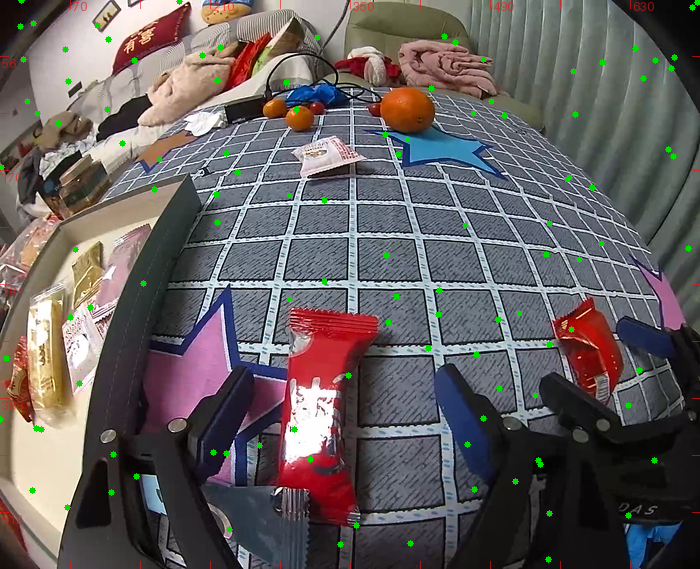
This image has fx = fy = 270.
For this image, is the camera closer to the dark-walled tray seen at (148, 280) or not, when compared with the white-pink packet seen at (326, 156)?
yes
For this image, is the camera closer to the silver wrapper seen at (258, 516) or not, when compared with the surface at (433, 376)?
yes
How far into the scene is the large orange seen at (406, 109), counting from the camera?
about 0.247 metres
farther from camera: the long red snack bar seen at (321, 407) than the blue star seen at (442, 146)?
no
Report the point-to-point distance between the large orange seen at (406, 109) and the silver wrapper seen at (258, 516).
about 0.359 metres
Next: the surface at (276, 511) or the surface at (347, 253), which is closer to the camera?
the surface at (276, 511)
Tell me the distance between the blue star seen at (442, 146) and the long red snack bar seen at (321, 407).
about 0.305 metres
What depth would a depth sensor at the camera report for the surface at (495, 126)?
about 0.348 metres
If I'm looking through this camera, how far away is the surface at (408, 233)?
about 0.171 metres
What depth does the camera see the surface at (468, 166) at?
about 0.235 metres
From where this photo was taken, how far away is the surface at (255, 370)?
about 0.121 metres
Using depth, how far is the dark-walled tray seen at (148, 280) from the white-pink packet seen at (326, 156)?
about 0.168 metres
